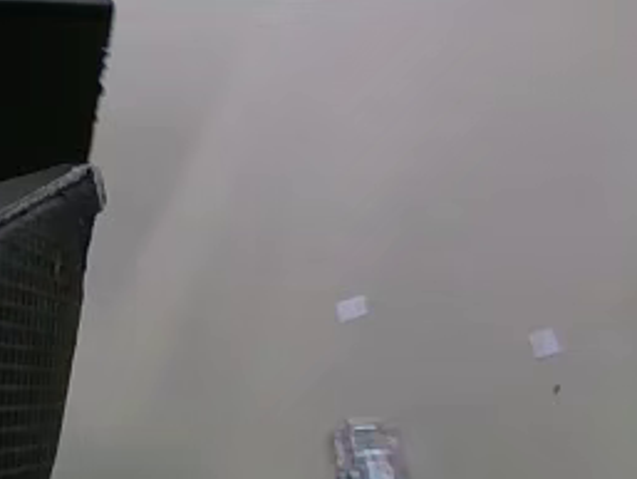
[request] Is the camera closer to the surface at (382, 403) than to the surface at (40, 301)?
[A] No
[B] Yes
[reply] [A] No
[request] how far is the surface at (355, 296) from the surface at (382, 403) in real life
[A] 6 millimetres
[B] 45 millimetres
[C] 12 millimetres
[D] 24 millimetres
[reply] [D] 24 millimetres
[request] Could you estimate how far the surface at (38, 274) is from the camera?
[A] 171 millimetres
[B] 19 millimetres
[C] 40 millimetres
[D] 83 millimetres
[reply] [D] 83 millimetres
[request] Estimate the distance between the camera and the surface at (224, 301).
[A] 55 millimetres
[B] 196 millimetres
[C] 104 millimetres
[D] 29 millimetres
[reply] [B] 196 millimetres
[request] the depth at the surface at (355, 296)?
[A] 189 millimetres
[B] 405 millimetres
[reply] [A] 189 millimetres
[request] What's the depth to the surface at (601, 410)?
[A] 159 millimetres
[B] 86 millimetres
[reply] [A] 159 millimetres
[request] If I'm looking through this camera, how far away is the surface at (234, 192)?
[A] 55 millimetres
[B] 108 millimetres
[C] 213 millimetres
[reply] [C] 213 millimetres
